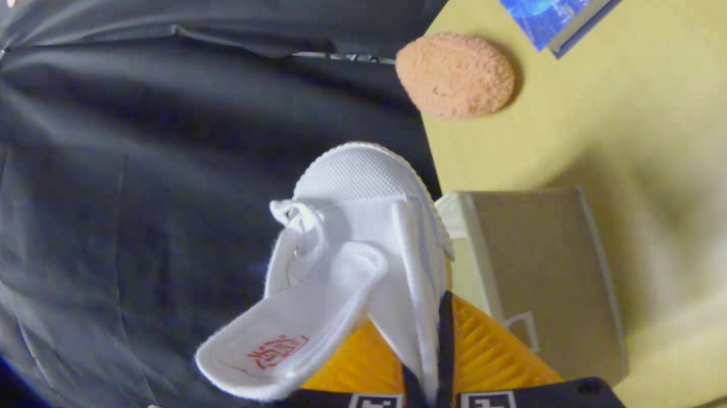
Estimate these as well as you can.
Q1. At what distance from the camera does the storage box near (556, 274) appear? In meters, please.
A1. roughly 0.244 meters

Q2. What's the depth of the black cloth wall near (158, 153) in this frame? In meters, please.
A2. roughly 0.548 meters

Q3. Range to the spot at (682, 216)? In meters, please.
A3. roughly 0.192 meters

Q4. Find the distance between the spot at (517, 39) and the camera. In meters, please.
A4. roughly 0.362 meters

Q5. How far into the scene is the spot at (268, 106), counting from the camera? In meters, please.
A5. roughly 0.659 meters

Q6. Is the spot at (469, 153) in front of the spot at (196, 51), as seen from the camera?
A6. yes

Q7. The spot at (211, 176) or the spot at (348, 109): which one is nearer the camera?
A7. the spot at (211, 176)

Q8. What is the direct line distance between the storage box near (556, 274) and the black cloth wall near (158, 153)? In meters, please.
A8. roughly 0.657 meters

